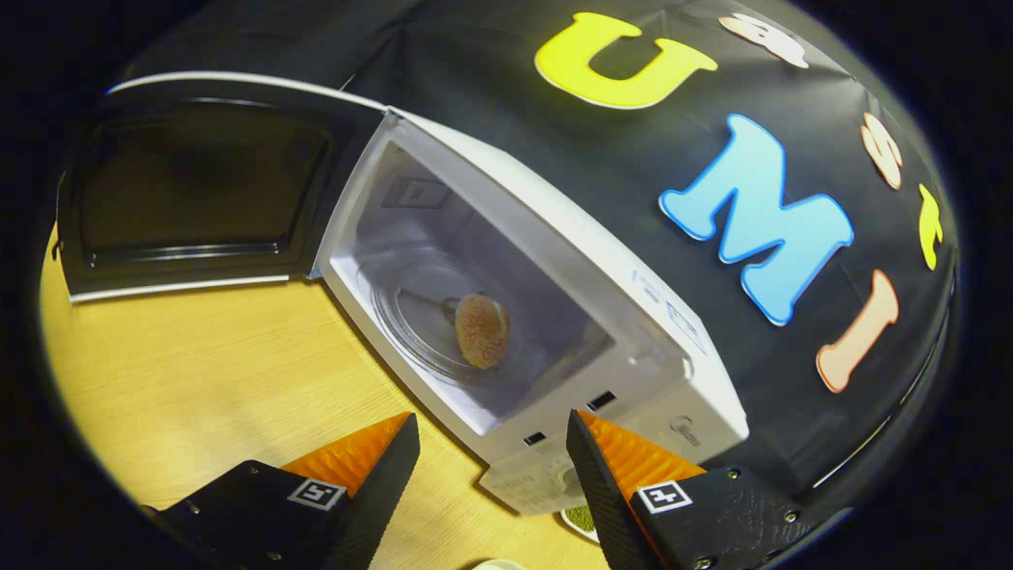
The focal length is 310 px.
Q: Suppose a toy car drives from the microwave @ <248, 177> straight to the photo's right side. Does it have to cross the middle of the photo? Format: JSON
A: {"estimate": "yes"}
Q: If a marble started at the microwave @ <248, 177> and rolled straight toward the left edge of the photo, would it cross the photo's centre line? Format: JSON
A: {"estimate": "no"}
